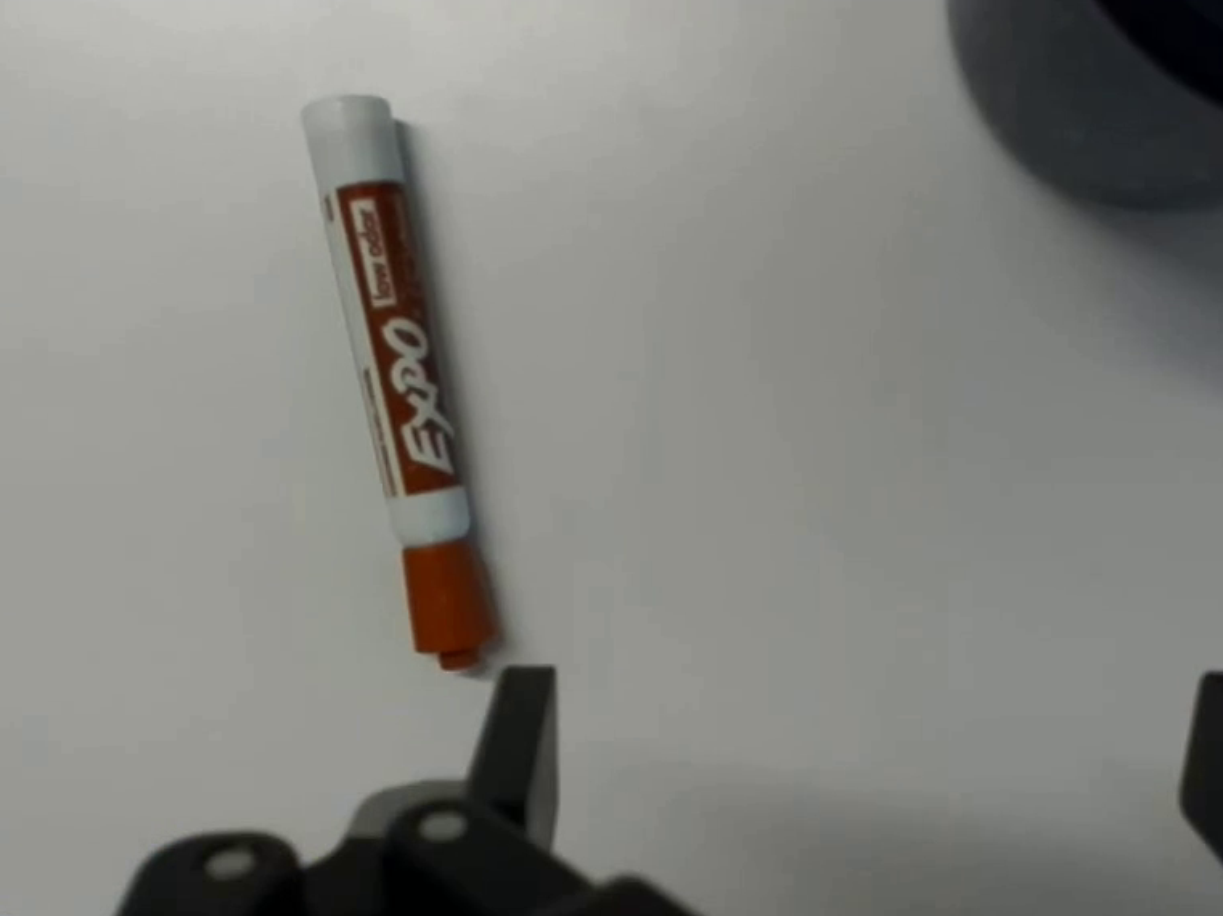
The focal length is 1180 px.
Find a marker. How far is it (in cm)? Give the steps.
Position in the image: (392, 365)
Edge pixels: (346, 95), (461, 670)
Span in the image = √((461 − 346)² + (670 − 95)²) = 586 px
True span ≈ 12.2 cm
Distance = focal length × true span ÷ span in the image = 1180 × 12.2 ÷ 586 = 24.6 cm
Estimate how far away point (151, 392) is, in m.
0.27
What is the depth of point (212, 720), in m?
0.28
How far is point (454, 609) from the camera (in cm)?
25.1
